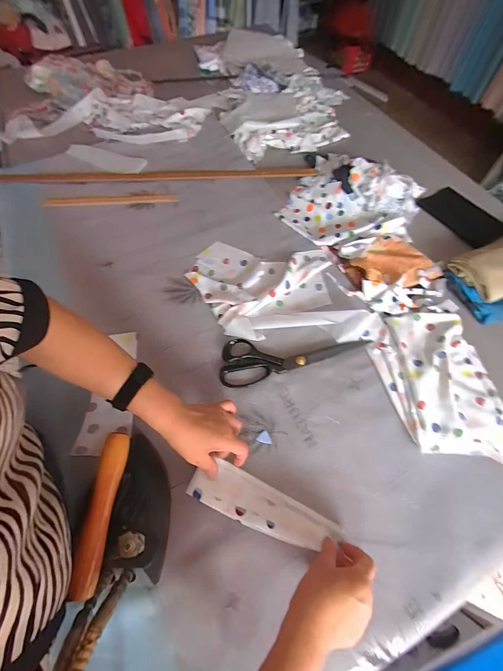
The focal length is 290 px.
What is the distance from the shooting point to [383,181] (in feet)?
2.450

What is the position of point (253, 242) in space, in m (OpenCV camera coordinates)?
(0.005, -0.228, 0.718)

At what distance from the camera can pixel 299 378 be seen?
0.547m

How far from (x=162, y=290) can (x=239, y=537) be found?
19.08 inches

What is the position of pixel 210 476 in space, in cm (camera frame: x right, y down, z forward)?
(-6.4, 21.9, 45.1)

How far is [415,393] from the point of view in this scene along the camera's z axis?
51.6 cm

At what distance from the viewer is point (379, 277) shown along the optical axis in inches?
25.42

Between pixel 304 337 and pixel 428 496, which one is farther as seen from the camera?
pixel 304 337

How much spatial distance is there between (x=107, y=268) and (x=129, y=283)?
82 millimetres

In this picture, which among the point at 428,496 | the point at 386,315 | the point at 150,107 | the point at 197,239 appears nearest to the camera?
the point at 428,496

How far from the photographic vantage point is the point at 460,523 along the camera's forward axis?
430 mm

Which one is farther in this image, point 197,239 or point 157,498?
point 197,239

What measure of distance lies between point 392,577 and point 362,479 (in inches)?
4.90

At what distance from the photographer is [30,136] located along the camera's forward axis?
0.976m

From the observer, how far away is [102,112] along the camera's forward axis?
1006mm

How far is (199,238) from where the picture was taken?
73.1 centimetres

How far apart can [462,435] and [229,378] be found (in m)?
0.411

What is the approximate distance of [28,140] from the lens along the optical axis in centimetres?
97.9

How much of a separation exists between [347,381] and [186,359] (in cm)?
31.0

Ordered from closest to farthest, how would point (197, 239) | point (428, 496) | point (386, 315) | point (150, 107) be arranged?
1. point (428, 496)
2. point (386, 315)
3. point (197, 239)
4. point (150, 107)

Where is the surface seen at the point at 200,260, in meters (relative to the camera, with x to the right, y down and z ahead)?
(-0.120, -0.177, 0.688)

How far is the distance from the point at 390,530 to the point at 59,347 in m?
0.521

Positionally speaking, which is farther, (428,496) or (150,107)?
(150,107)
